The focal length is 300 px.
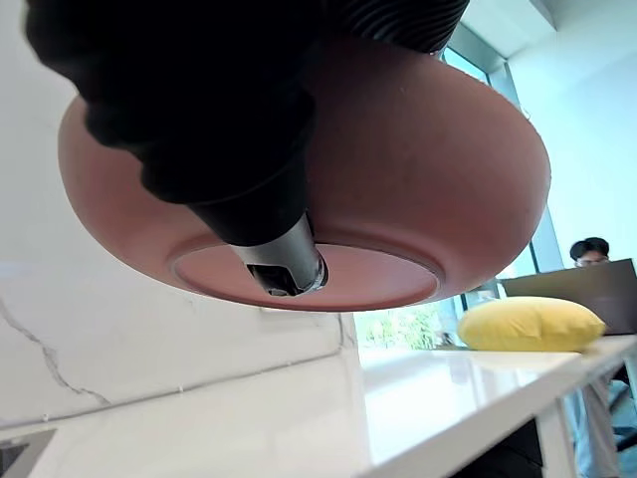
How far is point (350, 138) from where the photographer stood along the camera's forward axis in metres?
0.08

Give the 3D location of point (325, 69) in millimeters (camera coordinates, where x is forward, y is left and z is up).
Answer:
(72, -3, 43)

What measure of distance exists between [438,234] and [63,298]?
0.54 m

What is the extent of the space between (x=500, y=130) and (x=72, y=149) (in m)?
0.14

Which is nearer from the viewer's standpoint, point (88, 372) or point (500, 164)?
point (500, 164)

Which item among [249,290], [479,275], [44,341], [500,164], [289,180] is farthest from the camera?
[44,341]

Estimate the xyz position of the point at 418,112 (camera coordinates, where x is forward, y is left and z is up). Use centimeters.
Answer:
(8.2, -2.9, 3.7)

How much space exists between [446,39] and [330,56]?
1.16 inches

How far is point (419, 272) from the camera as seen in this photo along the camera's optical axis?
138 millimetres

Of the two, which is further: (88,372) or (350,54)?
(88,372)

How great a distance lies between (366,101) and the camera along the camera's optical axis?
3.05 inches

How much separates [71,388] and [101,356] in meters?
0.05

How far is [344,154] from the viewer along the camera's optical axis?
0.264 feet

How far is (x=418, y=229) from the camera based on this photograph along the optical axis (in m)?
0.10

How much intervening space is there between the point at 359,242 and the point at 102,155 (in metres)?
0.09

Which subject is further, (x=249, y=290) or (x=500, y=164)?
(x=249, y=290)

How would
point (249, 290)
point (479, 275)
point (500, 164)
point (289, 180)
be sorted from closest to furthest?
point (289, 180) < point (500, 164) < point (479, 275) < point (249, 290)

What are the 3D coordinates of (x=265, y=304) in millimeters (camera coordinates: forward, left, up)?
(227, 35, -41)

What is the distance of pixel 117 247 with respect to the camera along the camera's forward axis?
12.8 centimetres

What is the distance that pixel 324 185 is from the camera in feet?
0.27

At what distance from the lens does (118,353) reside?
473 mm

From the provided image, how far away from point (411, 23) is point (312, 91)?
0.03 m

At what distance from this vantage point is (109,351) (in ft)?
1.53
